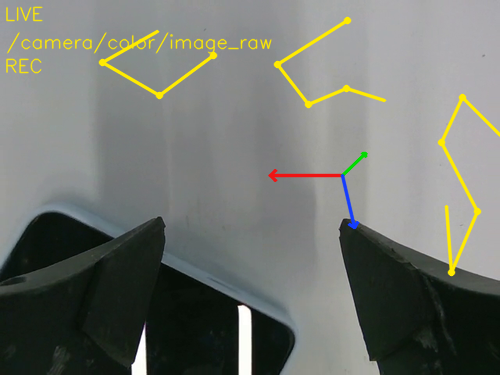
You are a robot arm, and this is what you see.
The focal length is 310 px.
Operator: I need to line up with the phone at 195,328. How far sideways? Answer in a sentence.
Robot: The off-center distance of the phone at 195,328 from the gripper centerline is 1.1 in to the left.
